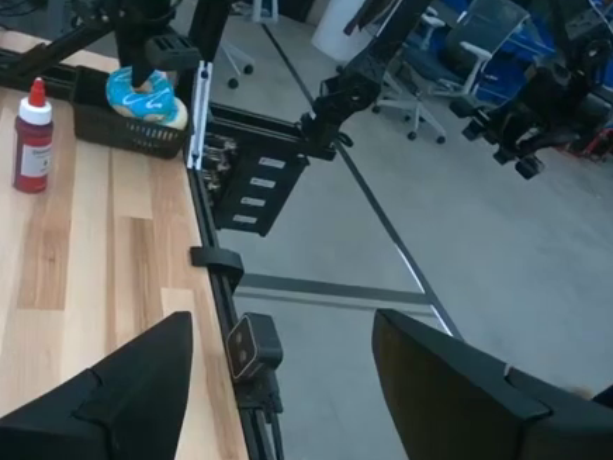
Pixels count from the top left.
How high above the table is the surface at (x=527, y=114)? approximately 0.228 meters
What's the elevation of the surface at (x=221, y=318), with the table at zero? approximately 0.000 meters
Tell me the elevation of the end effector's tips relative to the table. approximately 0.259 meters
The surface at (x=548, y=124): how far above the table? approximately 0.230 meters
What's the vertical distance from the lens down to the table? approximately 0.337 meters
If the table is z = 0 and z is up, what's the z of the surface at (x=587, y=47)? approximately 0.317 meters
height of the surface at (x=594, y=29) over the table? approximately 0.333 meters
